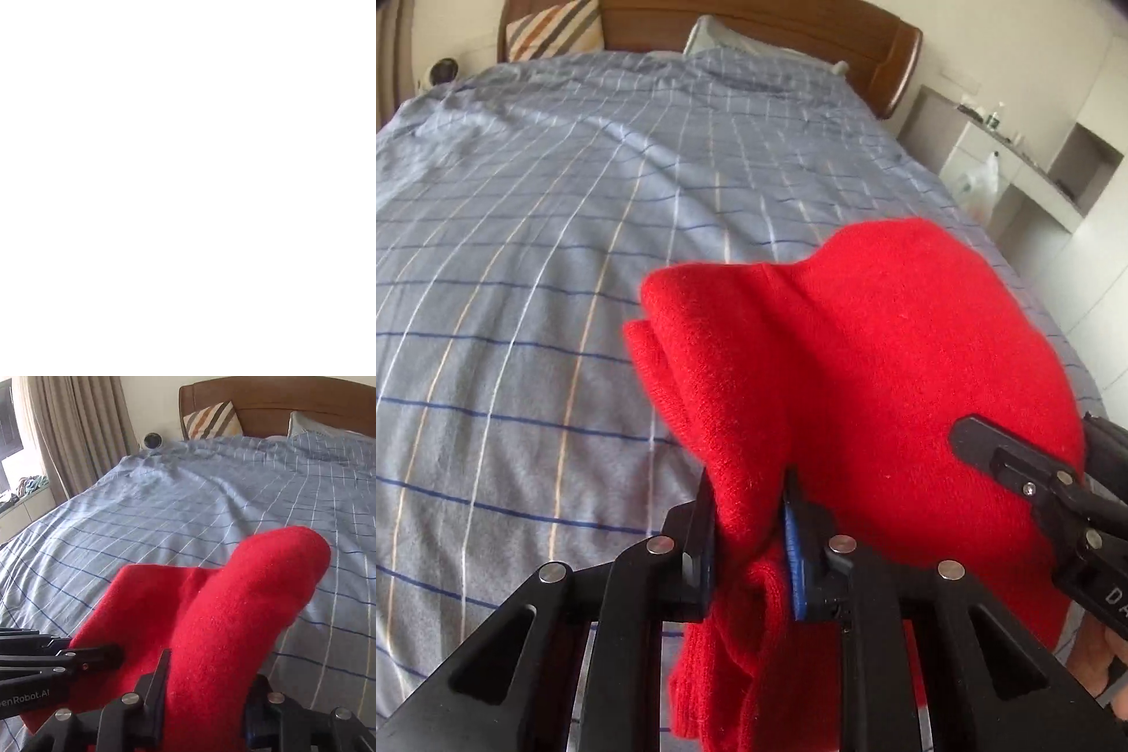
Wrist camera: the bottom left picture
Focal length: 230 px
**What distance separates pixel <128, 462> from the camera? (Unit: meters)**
It's roughly 1.05 m from the lens.

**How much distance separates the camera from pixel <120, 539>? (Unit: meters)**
The depth is 0.44 m.

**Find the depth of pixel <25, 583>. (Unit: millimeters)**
Somewhere near 384 mm.

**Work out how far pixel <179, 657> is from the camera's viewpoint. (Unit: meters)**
0.09 m or so.

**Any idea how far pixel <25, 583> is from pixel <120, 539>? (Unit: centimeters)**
roughly 23 cm

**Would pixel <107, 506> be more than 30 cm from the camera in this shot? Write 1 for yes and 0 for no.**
1

